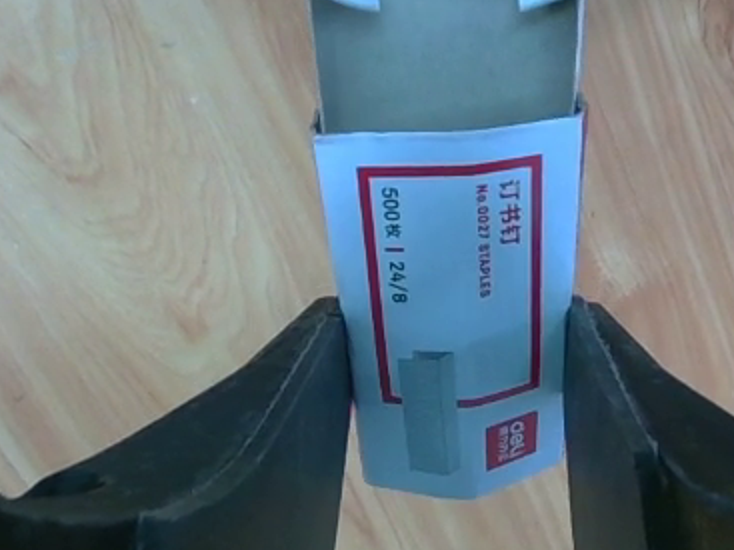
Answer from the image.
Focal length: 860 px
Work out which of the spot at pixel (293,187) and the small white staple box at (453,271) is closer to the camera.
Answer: It looks like the small white staple box at (453,271) is nearer.
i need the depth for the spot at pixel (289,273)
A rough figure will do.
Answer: Close to 24 centimetres.
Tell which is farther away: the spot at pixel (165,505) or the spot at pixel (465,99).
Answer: The spot at pixel (465,99) is farther.
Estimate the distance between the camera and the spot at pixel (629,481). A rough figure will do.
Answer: That's 8 centimetres.
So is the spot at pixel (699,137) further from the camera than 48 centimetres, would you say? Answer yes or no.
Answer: no
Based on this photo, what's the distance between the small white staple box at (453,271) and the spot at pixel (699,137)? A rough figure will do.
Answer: They're about 18 centimetres apart.
